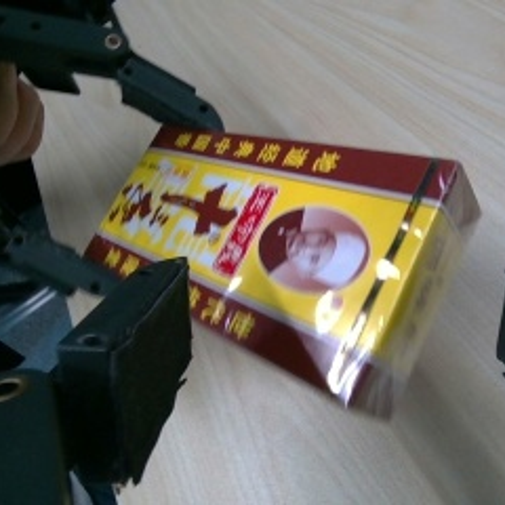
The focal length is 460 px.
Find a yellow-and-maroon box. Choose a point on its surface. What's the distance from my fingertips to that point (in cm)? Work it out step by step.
Where the fingertips would meet: at (336, 279), depth: about 11.2 cm
Yellow-and-maroon box: at (314, 228), depth: about 11.5 cm
Forward = object depth - fingertip depth = 11.5 - 11.2 = 0.3 cm
Right of the fingertips: about -0.5 cm
Down from the fingertips: about -1.3 cm
Distance = sqrt(forward^2 + right^2 + down^2) = sqrt(0.3^2 + (-0.5)^2 + (-1.3)^2) = 1.4 cm
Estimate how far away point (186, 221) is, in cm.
14.2
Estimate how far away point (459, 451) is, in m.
0.142
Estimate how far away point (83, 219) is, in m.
0.273
